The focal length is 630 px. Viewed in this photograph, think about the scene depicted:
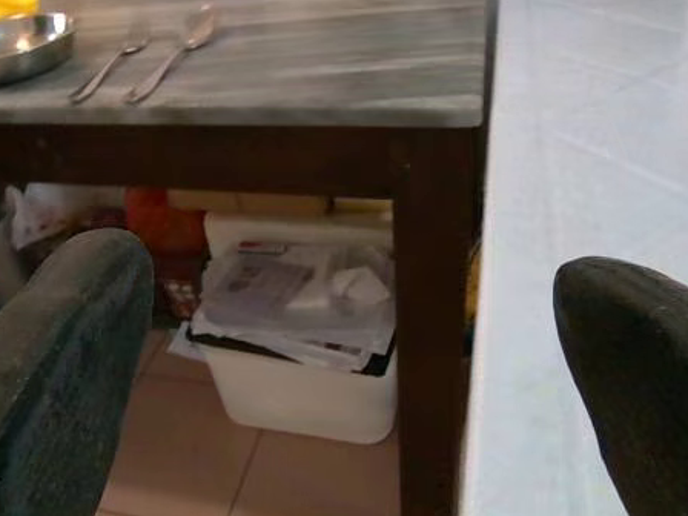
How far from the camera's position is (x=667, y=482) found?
0.077 meters

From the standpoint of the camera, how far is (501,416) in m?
0.202

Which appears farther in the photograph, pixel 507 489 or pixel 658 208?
pixel 658 208

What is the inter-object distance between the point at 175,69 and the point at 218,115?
9.9 cm

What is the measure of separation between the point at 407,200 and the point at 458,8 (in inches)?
9.22

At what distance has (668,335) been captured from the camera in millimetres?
76

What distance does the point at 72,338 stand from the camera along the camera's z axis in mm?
69

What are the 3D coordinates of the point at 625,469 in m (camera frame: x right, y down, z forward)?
(0.038, 0.028, 0.086)

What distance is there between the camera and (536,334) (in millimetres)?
232

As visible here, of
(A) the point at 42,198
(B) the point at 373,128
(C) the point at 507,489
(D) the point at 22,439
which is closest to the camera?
(D) the point at 22,439

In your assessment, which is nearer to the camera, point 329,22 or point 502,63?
point 502,63

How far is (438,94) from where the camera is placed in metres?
0.429

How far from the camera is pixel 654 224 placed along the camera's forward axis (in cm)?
28.5

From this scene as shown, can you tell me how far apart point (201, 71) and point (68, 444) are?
480mm

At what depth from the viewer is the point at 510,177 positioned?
329mm

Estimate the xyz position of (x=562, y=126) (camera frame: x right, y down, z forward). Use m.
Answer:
(0.132, -0.079, 0.376)

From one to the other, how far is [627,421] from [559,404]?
0.126 metres

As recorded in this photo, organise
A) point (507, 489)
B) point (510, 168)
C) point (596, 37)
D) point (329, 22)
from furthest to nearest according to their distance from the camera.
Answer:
point (329, 22) > point (596, 37) > point (510, 168) > point (507, 489)

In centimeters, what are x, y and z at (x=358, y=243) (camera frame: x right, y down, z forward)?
(2.3, -2.5, 102.8)

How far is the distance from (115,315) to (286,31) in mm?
540

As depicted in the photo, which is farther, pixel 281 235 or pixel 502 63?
pixel 281 235

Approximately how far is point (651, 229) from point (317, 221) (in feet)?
2.616

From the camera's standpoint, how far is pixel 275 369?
94.8 cm
